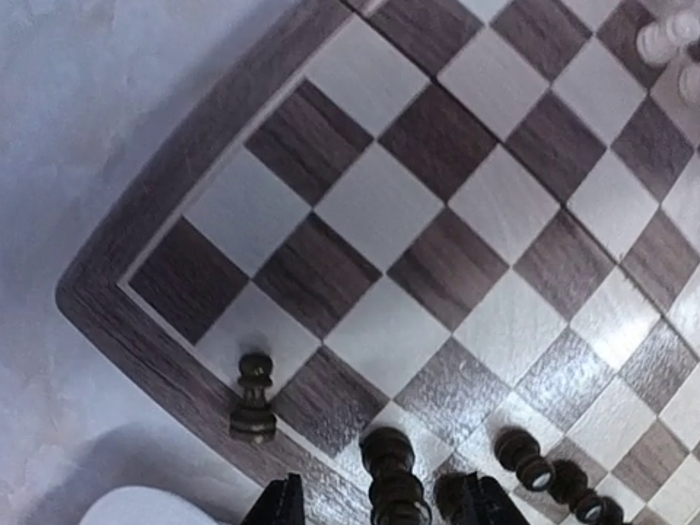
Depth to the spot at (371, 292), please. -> 165 millimetres.
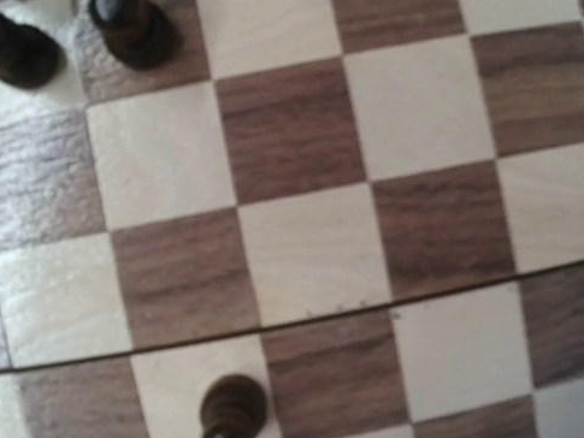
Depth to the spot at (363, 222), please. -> 139 millimetres.
